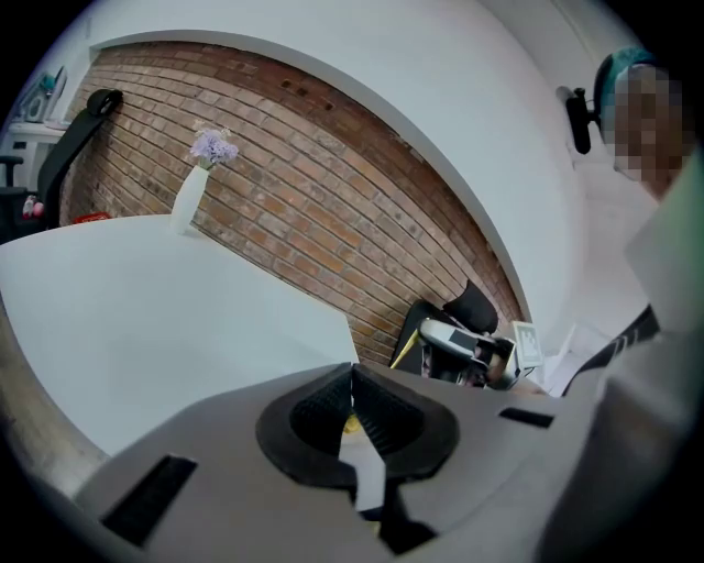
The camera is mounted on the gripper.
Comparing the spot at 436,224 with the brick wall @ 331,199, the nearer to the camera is the brick wall @ 331,199.
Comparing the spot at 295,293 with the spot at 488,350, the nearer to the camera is the spot at 488,350.
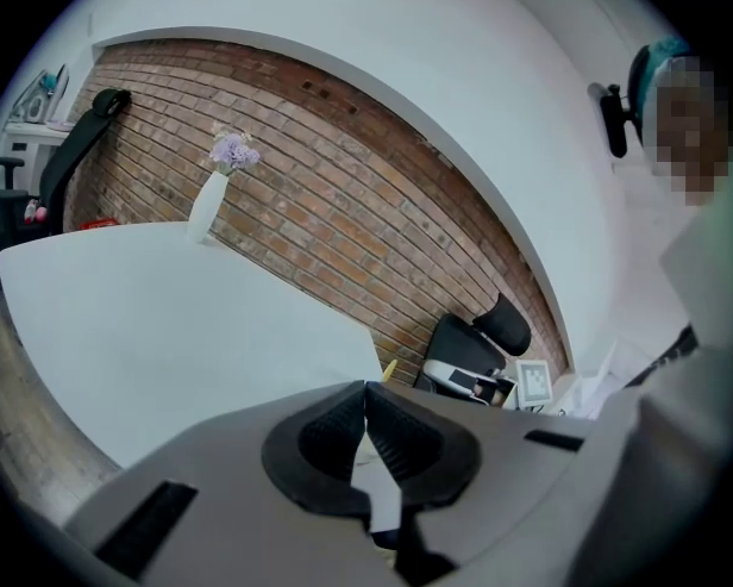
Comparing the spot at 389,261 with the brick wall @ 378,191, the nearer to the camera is the brick wall @ 378,191.
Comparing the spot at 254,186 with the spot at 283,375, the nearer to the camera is the spot at 283,375.
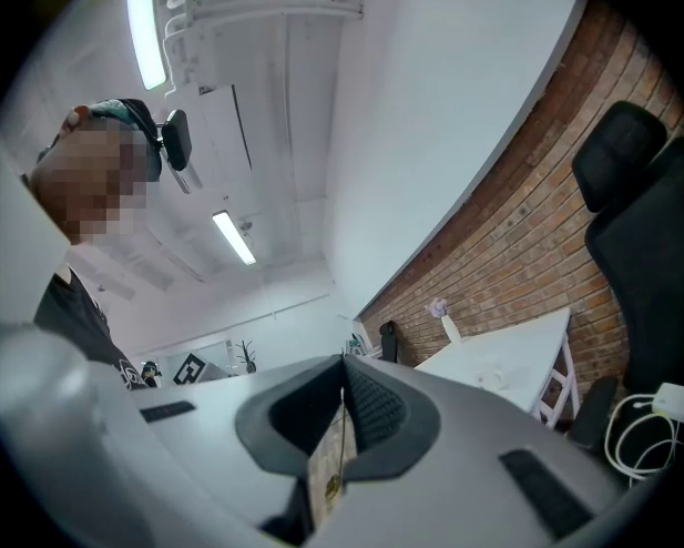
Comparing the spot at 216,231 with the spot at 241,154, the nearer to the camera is the spot at 241,154.
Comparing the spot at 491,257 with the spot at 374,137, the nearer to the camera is the spot at 491,257.
